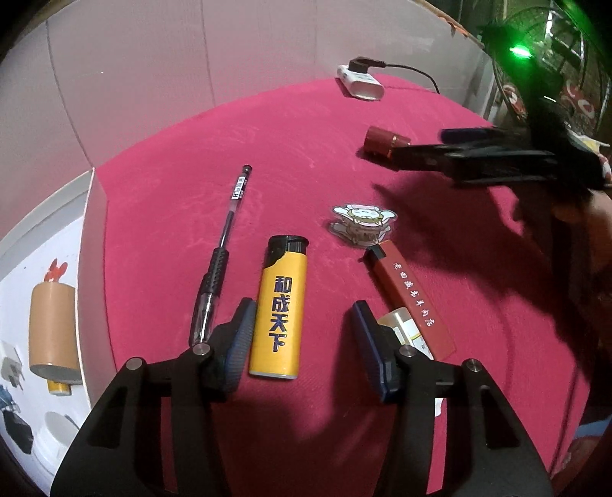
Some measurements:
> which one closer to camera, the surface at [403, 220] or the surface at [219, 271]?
The surface at [219, 271]
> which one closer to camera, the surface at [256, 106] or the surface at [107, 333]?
The surface at [107, 333]
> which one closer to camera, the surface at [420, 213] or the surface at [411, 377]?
The surface at [411, 377]
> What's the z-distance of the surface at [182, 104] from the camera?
Around 24.4 cm
